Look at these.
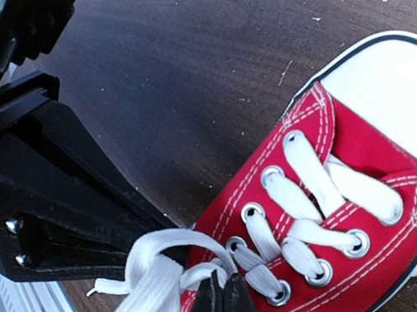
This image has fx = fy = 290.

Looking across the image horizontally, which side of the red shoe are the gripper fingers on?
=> Left
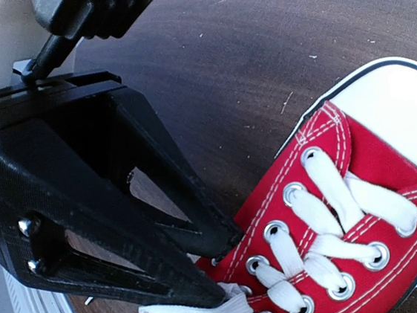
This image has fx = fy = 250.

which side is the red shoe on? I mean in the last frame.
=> Right
